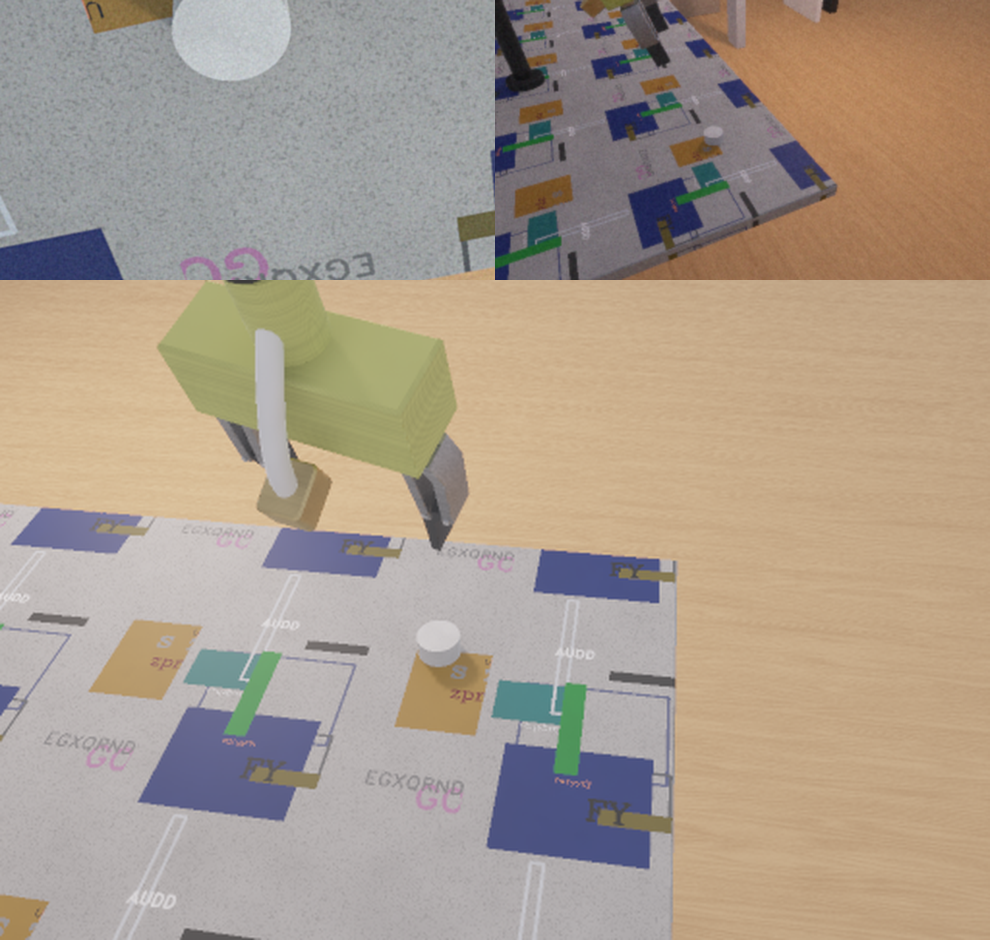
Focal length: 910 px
Q1. What's the distance to the spot at pixel (404, 131) from the camera position?
A1. 356 millimetres or so.

Q2. What's the distance to the cylinder at (230, 15) from the camera position?
A2. 299 millimetres or so.

Q3. What's the distance to the spot at pixel (379, 34) from the camera position?
A3. 330 millimetres or so.

